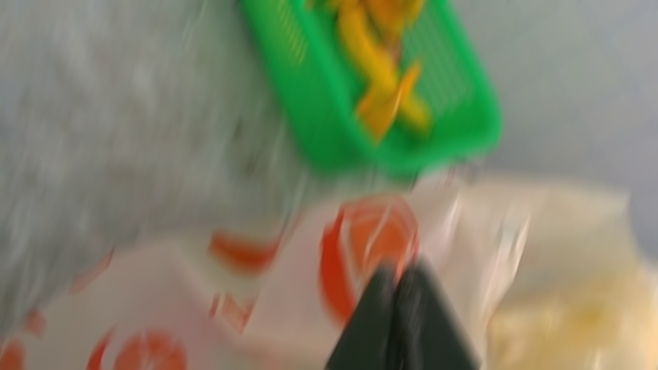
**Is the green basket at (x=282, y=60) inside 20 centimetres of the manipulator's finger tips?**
Nope

